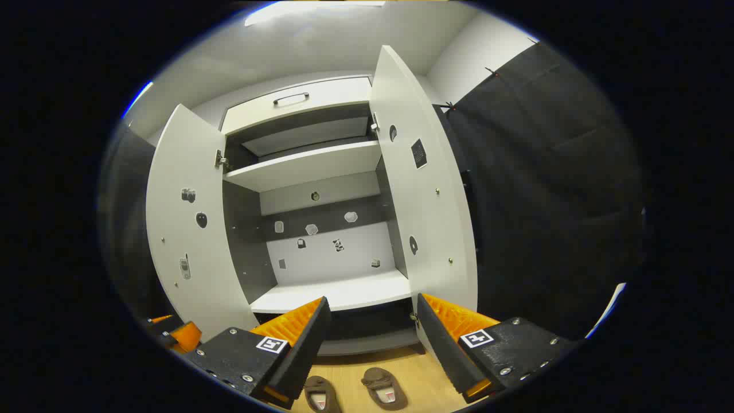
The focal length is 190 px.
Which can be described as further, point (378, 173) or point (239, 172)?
point (378, 173)

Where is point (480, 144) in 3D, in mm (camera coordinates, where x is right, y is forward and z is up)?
(693, 906, 463)

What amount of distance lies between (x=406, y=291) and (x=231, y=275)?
0.480 metres

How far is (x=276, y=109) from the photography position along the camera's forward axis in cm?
44.3

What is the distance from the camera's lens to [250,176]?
48.0 cm

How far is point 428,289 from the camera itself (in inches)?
12.00

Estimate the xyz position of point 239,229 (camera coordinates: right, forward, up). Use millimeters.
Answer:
(-415, 485, -66)

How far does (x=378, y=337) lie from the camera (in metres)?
0.454

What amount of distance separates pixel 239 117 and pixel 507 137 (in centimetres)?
123.4

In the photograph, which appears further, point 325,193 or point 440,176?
point 325,193

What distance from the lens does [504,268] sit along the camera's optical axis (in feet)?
2.626

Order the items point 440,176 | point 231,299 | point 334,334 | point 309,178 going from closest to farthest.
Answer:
1. point 440,176
2. point 231,299
3. point 334,334
4. point 309,178

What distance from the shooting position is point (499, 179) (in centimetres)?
82.8

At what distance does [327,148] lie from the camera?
46.5cm

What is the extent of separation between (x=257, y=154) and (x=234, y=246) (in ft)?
1.521

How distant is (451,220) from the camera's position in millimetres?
205

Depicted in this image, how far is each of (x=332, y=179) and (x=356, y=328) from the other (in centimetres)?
66.6

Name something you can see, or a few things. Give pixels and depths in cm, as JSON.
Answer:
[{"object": "handle", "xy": [291, 98], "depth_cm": 44.9}]
